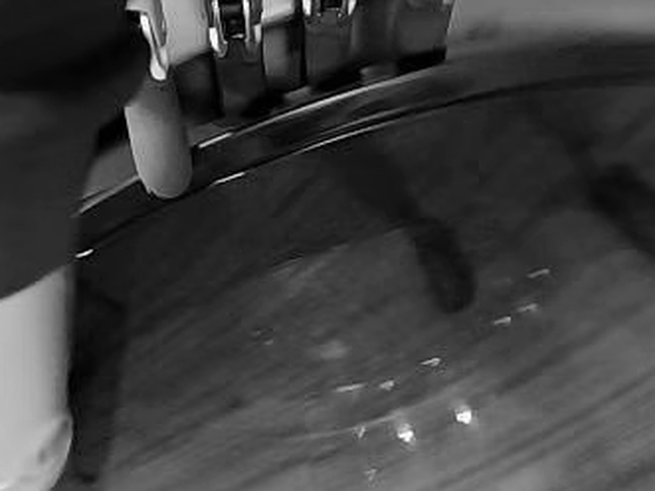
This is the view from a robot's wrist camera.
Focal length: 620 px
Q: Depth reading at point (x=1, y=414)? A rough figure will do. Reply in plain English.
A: From where the picture was taken, point (x=1, y=414) is about 8 centimeters away.
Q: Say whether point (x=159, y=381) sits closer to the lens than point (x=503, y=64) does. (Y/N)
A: N
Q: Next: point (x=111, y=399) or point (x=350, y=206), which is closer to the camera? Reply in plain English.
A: Between point (x=111, y=399) and point (x=350, y=206), the one that comes first in depth is point (x=350, y=206).
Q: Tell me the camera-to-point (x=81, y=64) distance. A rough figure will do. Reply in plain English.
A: Measured from the camera, point (x=81, y=64) is 5 centimeters away.
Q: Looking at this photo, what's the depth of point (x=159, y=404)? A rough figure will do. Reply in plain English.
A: The range from the camera to point (x=159, y=404) is 16 centimeters.
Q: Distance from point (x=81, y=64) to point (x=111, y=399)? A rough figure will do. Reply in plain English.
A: The Euclidean distance from point (x=111, y=399) to point (x=81, y=64) measures 12 centimeters.
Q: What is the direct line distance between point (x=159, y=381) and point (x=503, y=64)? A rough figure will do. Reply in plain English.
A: A straight line from point (x=159, y=381) to point (x=503, y=64) would be 11 centimeters long.
